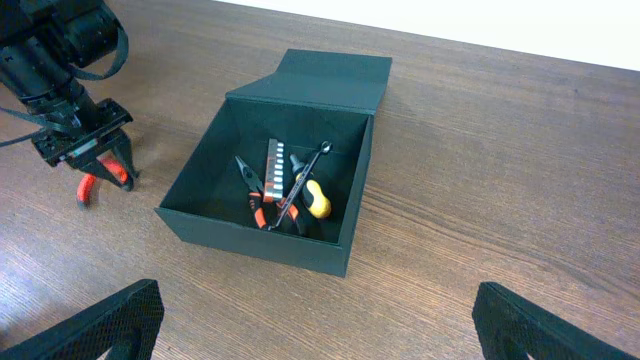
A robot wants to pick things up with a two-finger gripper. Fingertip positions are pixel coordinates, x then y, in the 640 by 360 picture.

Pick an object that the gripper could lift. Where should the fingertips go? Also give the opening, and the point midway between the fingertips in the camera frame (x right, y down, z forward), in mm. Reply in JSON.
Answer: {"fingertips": [[262, 267], [272, 223]], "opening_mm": 49, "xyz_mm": [-51, 68, 333]}

